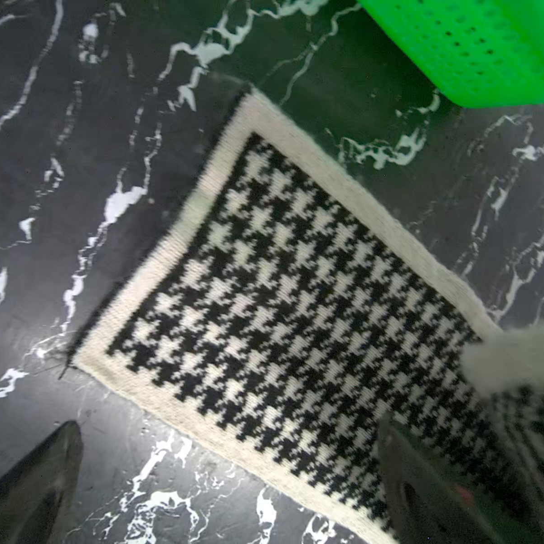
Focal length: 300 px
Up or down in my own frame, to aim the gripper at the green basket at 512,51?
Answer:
up
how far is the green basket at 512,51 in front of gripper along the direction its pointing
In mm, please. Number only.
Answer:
103
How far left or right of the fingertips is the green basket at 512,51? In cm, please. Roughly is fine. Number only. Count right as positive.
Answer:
13
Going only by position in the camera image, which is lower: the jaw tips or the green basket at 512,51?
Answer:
the jaw tips
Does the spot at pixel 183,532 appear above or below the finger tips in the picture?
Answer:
below
